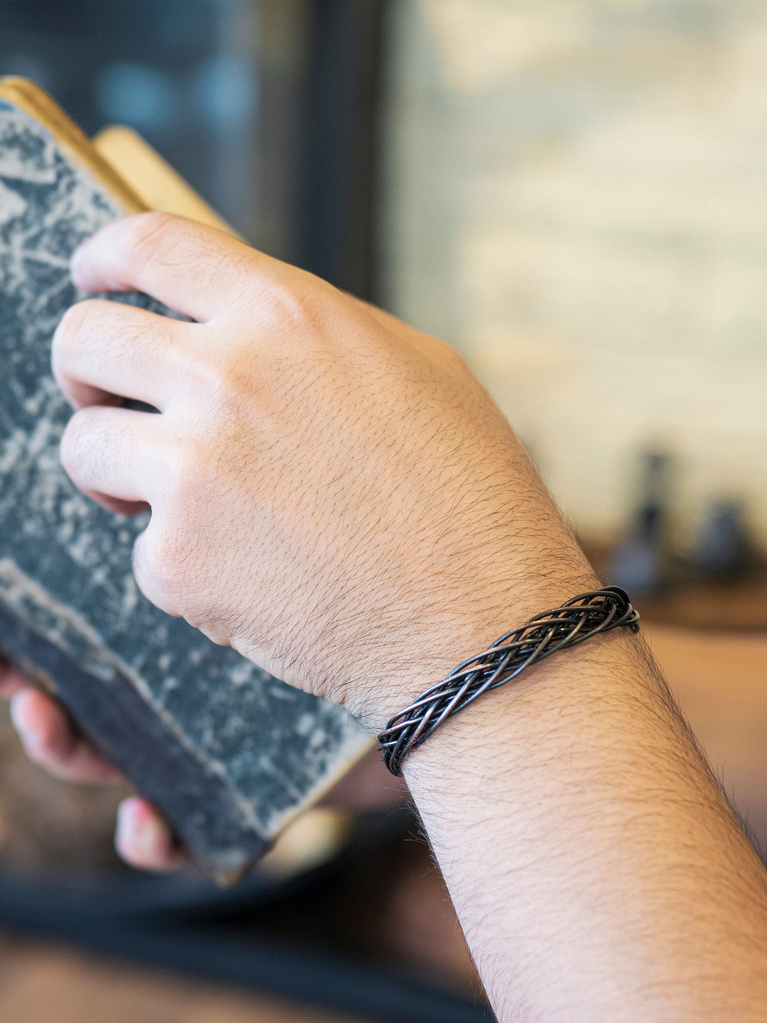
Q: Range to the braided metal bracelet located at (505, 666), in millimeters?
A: Around 265 millimeters.
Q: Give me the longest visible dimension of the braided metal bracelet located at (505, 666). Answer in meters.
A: Around 0.063 meters.
